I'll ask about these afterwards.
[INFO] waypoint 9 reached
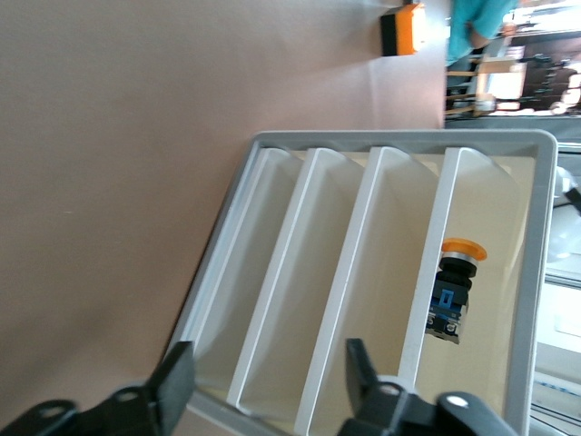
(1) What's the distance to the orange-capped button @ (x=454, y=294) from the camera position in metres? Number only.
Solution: 0.270
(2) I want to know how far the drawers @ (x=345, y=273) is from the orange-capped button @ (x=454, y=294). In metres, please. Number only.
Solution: 0.085
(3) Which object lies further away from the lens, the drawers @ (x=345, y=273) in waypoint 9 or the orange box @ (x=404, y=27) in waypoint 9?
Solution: orange box
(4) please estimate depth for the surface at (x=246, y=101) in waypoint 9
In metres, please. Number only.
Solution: 0.387
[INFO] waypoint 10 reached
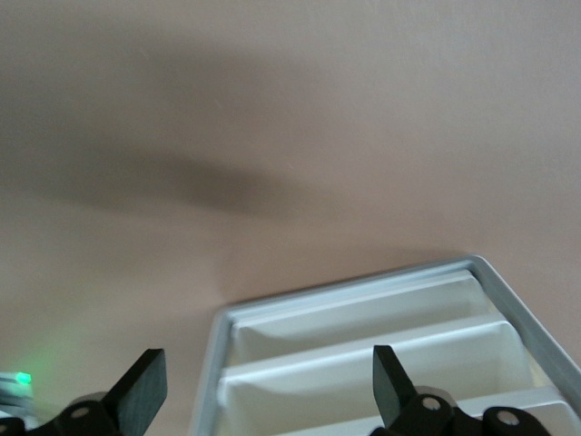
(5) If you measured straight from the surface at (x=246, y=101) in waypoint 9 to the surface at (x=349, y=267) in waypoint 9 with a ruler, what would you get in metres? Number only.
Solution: 0.217
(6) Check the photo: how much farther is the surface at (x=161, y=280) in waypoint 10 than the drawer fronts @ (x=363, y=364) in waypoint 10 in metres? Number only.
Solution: 0.074
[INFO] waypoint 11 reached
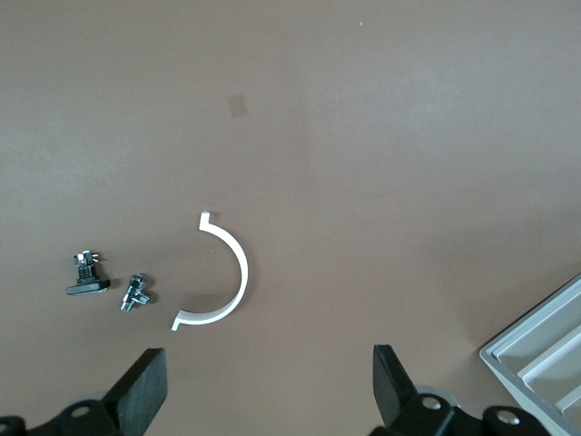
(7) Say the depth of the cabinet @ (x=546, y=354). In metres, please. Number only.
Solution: 0.502
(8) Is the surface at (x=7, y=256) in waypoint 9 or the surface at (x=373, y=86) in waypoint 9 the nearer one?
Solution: surface at (x=7, y=256) in waypoint 9
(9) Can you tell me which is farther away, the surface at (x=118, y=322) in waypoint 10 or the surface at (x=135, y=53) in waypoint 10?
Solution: surface at (x=118, y=322) in waypoint 10
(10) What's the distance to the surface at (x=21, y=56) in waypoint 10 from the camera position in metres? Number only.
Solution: 0.264
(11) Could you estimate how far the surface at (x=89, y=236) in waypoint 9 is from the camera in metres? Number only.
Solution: 0.262
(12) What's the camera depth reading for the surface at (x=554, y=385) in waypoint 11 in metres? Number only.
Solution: 0.493
